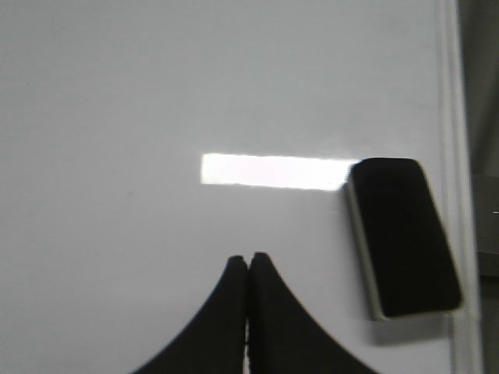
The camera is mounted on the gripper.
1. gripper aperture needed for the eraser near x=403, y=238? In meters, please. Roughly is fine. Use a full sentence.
Edge to edge, the eraser near x=403, y=238 spans 0.06 m.
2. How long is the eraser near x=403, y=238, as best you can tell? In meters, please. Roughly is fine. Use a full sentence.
The estimate for the length of the eraser near x=403, y=238 is 0.11 m.
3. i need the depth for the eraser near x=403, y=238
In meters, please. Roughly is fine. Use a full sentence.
The eraser near x=403, y=238 appears at a camera distance of 0.26 m.
